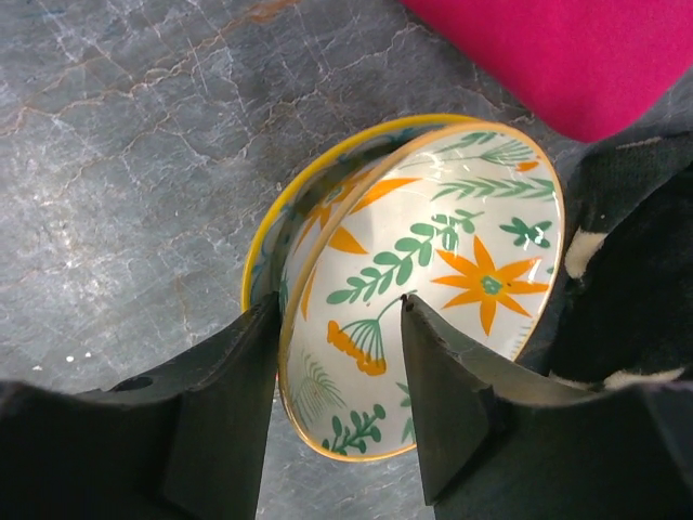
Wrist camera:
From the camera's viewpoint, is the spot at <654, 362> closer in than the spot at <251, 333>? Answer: Nope.
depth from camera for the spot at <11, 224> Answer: About 156 millimeters.
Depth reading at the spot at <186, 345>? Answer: About 204 millimeters.
